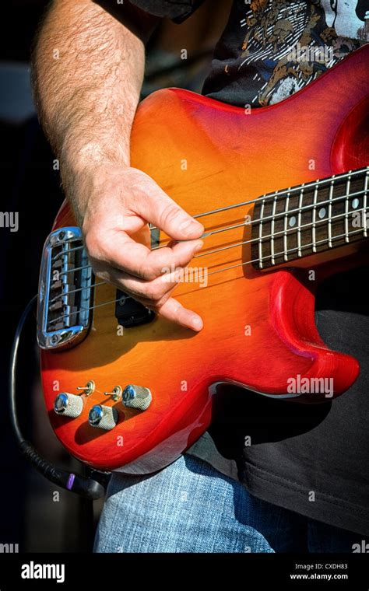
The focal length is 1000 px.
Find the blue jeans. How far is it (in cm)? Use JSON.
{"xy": [204, 517], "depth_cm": 101.2}
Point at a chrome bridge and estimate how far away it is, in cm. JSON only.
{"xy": [64, 290], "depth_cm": 106.1}
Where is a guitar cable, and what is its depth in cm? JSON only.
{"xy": [29, 449], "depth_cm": 117.3}
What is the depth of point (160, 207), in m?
0.892
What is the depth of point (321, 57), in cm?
94.9
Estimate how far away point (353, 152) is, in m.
0.887
